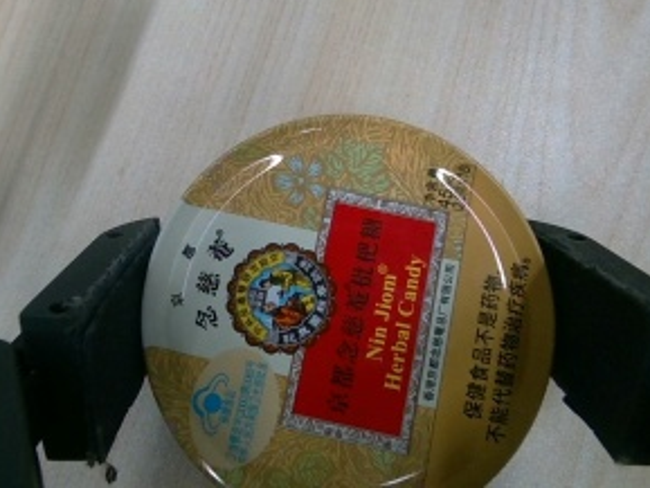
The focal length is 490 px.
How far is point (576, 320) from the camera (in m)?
0.08
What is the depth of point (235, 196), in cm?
7.4
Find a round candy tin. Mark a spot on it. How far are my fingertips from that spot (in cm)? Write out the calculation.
Where the fingertips would meet: pixel (336, 250), depth ~ 11.4 cm
Round candy tin: pixel (349, 302), depth ~ 7.2 cm
Ahead = object depth - fingertip depth = 7.2 - 11.4 = -4.2 cm
Right of the fingertips ~ -0.2 cm
Down from the fingertips ~ 0.5 cm
Straight-line distance = sqrt(ahead**2 + right**2 + down**2) = sqrt((-4.2)**2 + (-0.2)**2 + 0.5**2) = 4.2 cm
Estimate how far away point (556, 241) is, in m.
0.08
